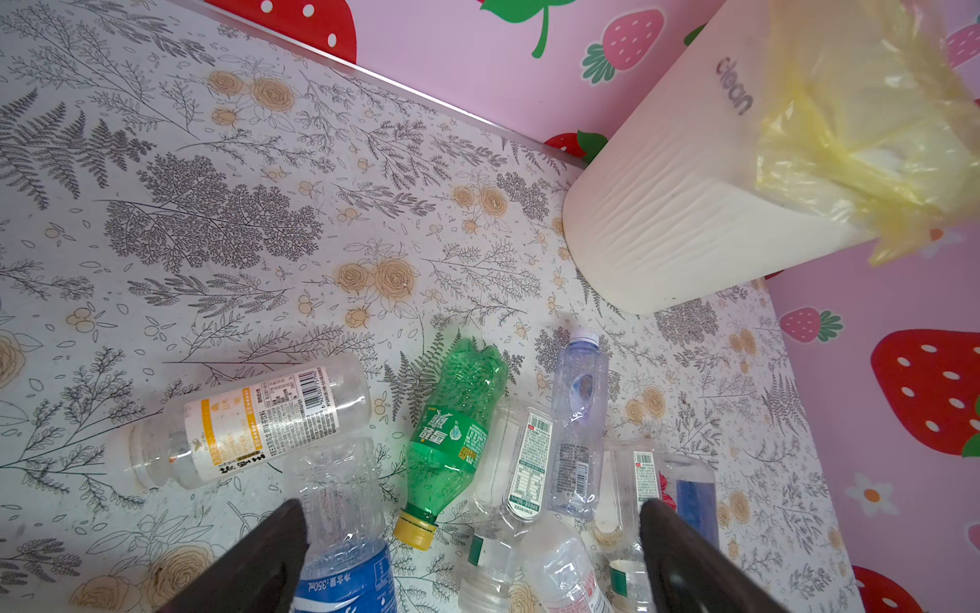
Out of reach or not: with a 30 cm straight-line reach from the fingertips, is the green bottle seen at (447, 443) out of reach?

no

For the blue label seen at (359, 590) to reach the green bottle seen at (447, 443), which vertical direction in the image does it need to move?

up

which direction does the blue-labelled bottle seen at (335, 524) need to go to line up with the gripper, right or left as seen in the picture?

right

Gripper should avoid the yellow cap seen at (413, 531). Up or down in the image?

up

